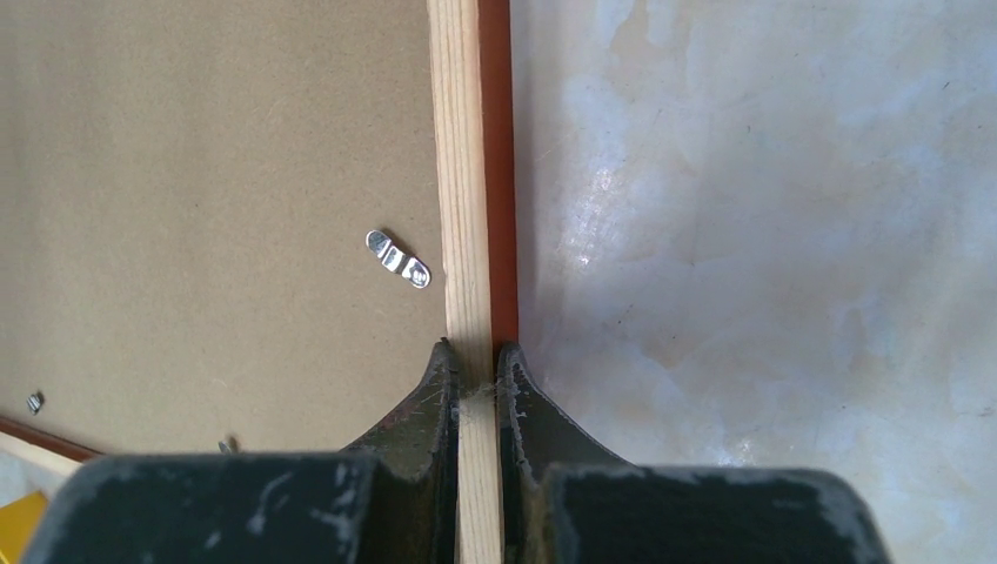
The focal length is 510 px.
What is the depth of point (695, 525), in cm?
3.1
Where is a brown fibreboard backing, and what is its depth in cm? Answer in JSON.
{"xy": [216, 138], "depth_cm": 18.3}
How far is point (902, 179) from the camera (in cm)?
10.5
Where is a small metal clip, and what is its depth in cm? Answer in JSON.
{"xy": [400, 263], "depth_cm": 16.4}
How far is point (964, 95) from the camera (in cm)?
9.8
